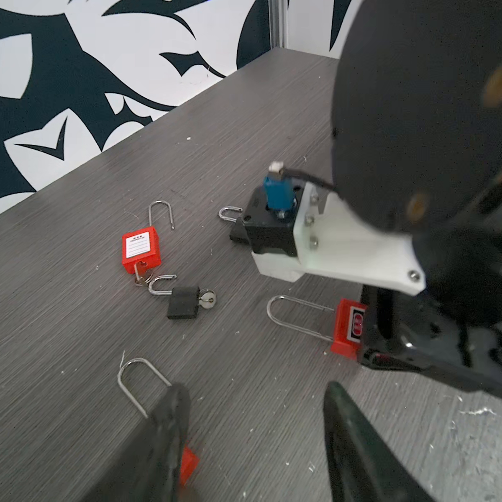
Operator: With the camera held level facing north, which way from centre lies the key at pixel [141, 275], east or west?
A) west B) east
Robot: A
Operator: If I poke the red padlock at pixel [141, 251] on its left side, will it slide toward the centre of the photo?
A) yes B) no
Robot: A
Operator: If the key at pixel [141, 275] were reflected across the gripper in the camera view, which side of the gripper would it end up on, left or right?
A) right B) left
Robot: A
